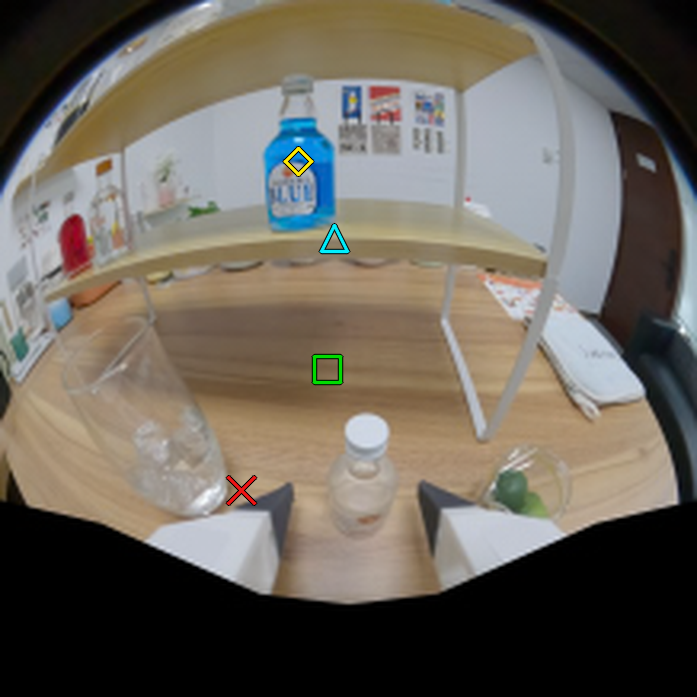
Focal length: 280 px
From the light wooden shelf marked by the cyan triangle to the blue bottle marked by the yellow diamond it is 4.7 cm.
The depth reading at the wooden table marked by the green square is 29.3 cm.
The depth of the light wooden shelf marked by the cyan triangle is 12.7 cm.
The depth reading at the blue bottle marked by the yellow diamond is 11.7 cm.
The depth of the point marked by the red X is 17.9 cm.
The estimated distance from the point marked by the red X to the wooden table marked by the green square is 15.3 cm.
